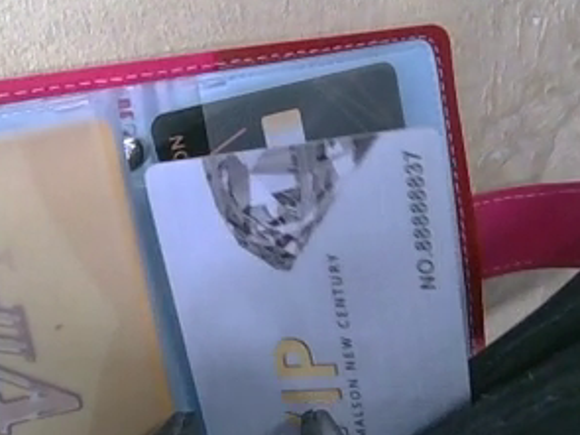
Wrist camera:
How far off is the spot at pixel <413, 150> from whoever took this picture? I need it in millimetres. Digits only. 130
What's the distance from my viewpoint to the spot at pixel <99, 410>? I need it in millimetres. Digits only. 140
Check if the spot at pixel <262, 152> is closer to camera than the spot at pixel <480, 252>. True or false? True
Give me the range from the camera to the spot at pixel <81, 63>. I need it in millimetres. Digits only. 147
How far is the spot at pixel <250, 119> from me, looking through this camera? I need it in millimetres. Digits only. 152
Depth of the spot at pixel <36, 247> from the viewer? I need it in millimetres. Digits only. 136
